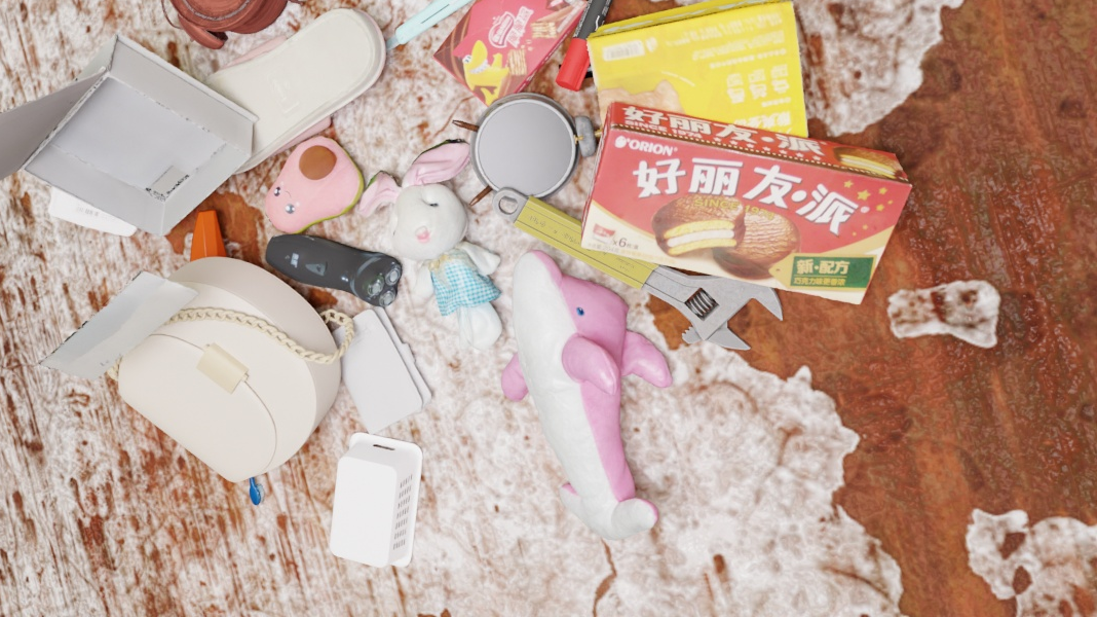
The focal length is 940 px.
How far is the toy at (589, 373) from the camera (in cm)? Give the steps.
Edges: (528, 253), (646, 531)
True span: about 27.2 cm
Span in the image = sqrt((646 - 528)^2 + (531 - 253)^2) = 302 px
Depth = focal length * true span / span in the image = 940 * 27.2 / 302 = 84.7 cm
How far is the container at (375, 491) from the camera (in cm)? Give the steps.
Edges: (383, 437), (367, 565)
True span: about 13.0 cm
Span in the image = sqrt((383 - 367)^2 + (565 - 437)^2) = 129 px
Depth = focal length * true span / span in the image = 940 * 13.0 / 129 = 94.7 cm
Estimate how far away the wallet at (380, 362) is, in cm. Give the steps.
Edges: (353, 317), (403, 420)
True span: about 11.6 cm
Span in the image = sqrt((403 - 353)^2 + (420 - 317)^2) = 114 px
Depth = focal length * true span / span in the image = 940 * 11.6 / 114 = 95.6 cm
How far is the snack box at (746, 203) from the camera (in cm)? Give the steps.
Edges: (596, 171), (893, 232)
True span: about 24.7 cm
Span in the image = sqrt((893 - 596)^2 + (232 - 171)^2) = 303 px
Depth = focal length * true span / span in the image = 940 * 24.7 / 303 = 76.6 cm
